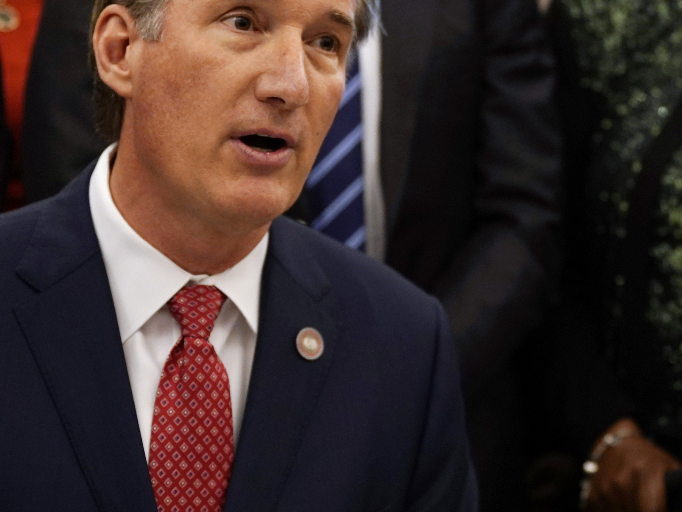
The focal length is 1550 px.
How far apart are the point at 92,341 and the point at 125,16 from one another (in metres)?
0.51

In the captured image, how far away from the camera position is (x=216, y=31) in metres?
2.24

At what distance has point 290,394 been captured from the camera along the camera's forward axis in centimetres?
225

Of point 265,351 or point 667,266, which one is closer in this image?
point 265,351

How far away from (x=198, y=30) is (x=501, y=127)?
1257 millimetres

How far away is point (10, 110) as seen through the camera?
3701 mm

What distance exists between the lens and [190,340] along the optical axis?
223 centimetres

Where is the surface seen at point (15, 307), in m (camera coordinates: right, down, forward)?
(-0.45, 0.07, 2.18)

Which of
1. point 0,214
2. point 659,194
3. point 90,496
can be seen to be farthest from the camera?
point 659,194

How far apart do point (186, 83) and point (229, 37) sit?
0.09 meters

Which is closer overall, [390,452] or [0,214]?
[390,452]

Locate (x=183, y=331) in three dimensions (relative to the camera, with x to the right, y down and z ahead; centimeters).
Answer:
(-22, 11, 224)

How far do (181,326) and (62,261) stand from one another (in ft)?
0.63

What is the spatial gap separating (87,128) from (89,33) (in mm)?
336

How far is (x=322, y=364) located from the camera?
7.57 ft

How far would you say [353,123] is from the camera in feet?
10.8

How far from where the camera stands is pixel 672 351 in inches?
130

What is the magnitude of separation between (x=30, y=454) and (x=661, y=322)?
1651 millimetres

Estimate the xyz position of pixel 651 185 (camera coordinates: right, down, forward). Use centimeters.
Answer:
(67, -15, 332)

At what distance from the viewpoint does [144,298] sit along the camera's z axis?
88.2 inches

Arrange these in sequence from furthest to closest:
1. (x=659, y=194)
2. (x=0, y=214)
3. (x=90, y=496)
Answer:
(x=659, y=194)
(x=0, y=214)
(x=90, y=496)

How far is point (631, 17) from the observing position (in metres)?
3.47

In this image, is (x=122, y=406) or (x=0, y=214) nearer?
(x=122, y=406)
